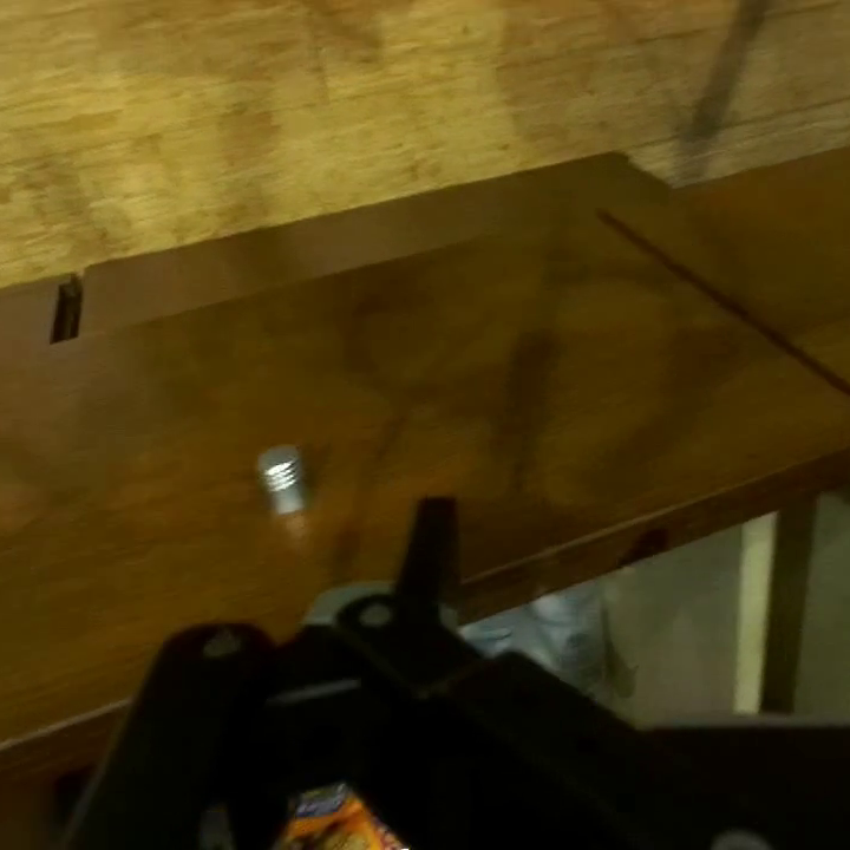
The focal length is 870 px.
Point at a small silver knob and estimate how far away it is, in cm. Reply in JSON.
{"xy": [282, 476], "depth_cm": 26.6}
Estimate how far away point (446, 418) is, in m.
0.298
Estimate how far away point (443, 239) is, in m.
1.065
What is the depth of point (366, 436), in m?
0.294
